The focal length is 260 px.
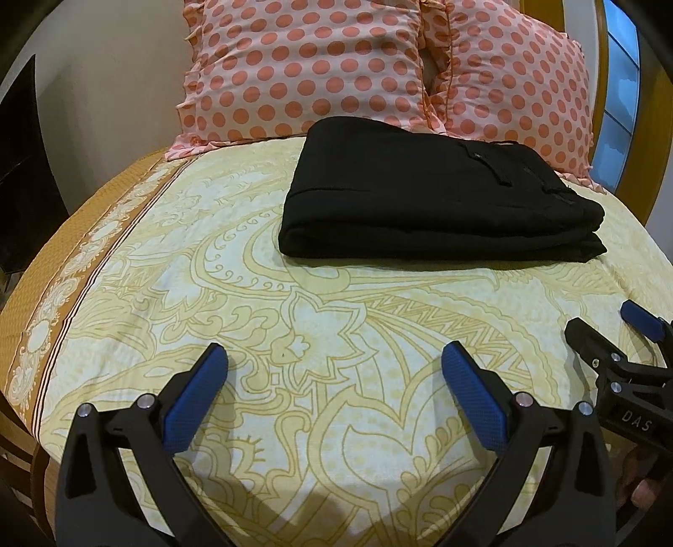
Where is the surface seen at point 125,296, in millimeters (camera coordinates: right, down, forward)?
(-155, 16, 143)

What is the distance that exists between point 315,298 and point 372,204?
64mm

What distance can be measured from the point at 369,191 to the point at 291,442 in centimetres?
14.8

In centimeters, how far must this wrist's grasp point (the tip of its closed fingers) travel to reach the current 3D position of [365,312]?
2.3

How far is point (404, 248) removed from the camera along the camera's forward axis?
0.498 ft

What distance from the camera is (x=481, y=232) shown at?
0.15 meters

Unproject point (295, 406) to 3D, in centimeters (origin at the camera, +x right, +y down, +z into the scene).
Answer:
(-1.8, 5.7, 10.2)

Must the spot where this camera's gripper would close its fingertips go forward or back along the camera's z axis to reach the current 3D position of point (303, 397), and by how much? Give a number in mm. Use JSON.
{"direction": "back", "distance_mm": 26}

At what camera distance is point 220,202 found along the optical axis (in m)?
0.23

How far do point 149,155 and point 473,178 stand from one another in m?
0.64

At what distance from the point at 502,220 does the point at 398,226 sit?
75 millimetres

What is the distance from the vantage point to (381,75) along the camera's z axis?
0.32 m

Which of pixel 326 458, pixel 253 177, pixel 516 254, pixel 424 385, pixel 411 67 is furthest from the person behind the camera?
pixel 411 67

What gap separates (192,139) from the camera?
409 millimetres

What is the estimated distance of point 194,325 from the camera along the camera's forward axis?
13.1 centimetres

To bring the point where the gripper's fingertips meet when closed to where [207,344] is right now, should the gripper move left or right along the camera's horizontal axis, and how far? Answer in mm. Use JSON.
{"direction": "left", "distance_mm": 68}

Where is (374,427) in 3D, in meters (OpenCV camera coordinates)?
(0.016, 0.063, 0.094)

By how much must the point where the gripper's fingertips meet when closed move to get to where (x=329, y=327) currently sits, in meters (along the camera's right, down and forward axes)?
(-0.003, -0.008, 0.000)

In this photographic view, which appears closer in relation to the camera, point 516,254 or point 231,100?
point 516,254

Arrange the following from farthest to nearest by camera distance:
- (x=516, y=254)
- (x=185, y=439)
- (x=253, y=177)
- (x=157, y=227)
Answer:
(x=253, y=177) → (x=157, y=227) → (x=516, y=254) → (x=185, y=439)

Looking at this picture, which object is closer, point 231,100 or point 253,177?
point 253,177

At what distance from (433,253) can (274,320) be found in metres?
0.11

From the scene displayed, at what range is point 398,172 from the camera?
8.14 inches

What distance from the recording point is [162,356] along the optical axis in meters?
0.11

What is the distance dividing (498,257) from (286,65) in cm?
40.6

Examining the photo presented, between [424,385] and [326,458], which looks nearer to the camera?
[326,458]

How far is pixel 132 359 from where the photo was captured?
110mm
